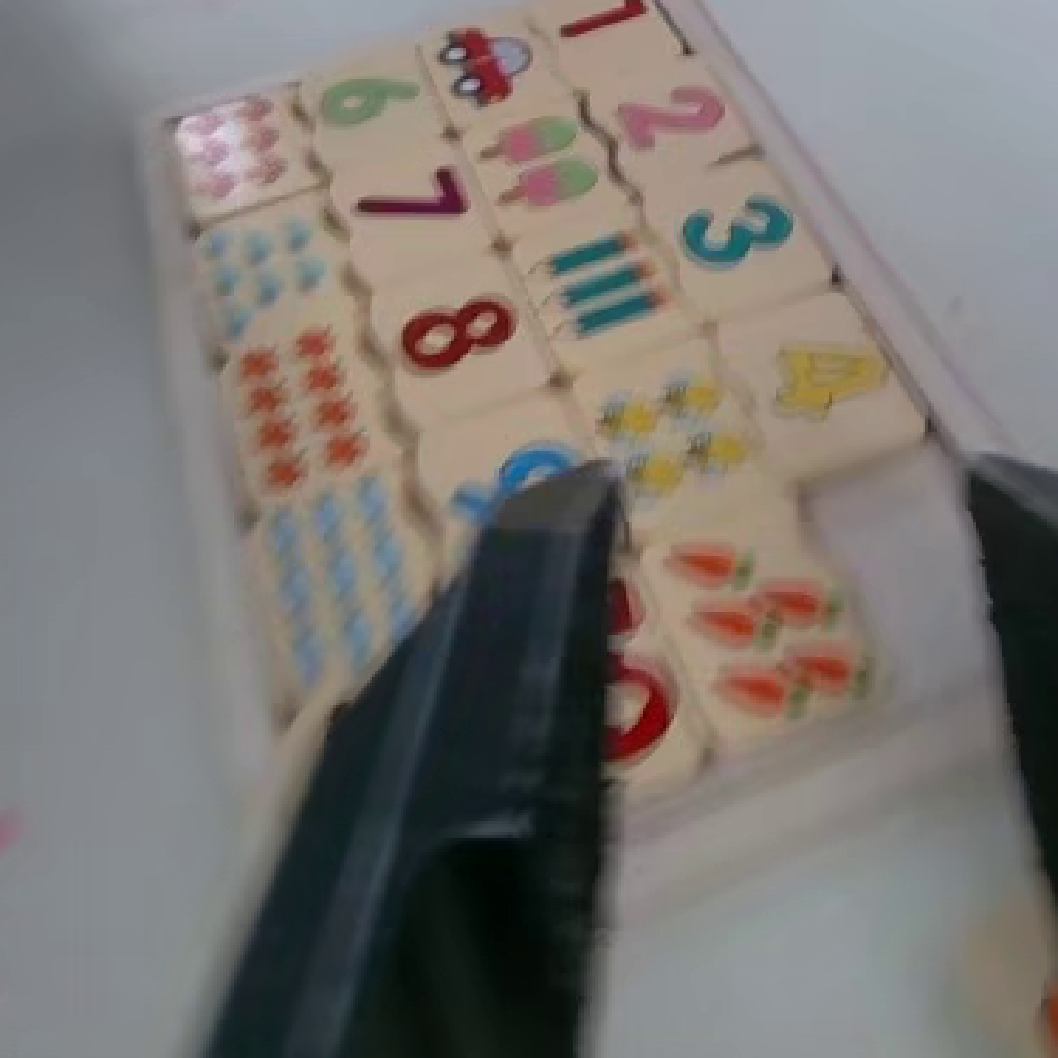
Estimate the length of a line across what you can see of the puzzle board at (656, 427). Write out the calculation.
Real span ≈ 13.0 cm
Edges: (204, 569), (937, 339)
Span in pixels = √((937 − 204)² + (569 − 339)²) = 768 px
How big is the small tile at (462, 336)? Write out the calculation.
Real span ≈ 2.7 cm
Edges: (389, 363), (530, 313)
Span in pixels = √((530 − 389)² + (363 − 313)²) = 150 px
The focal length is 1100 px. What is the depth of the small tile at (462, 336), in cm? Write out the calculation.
Distance from the camera = focal length × real span / span in pixels = 1100 × 2.7 / 150 = 19.8 cm
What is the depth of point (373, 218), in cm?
21.9
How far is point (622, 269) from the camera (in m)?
0.21
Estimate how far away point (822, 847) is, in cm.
14.8
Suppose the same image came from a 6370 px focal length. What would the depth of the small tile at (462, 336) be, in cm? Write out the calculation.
Distance from the camera = focal length × real span / span in pixels = 6370 × 2.7 / 150 = 114.7 cm
